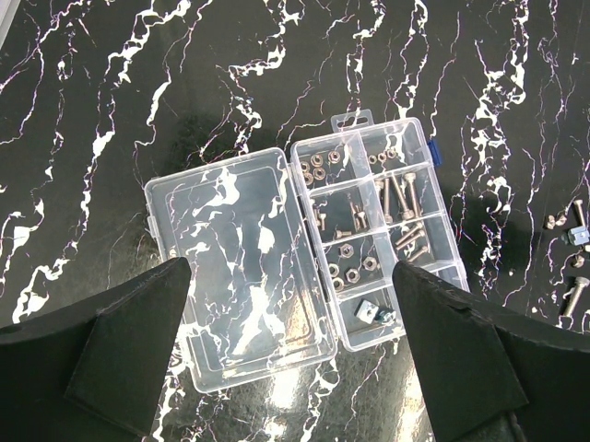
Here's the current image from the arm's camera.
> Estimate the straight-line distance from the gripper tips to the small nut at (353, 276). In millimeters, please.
Roughly 226 mm.
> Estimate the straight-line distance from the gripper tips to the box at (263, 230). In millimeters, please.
Roughly 210 mm.
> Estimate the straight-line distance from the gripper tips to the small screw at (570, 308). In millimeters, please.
Roughly 408 mm.
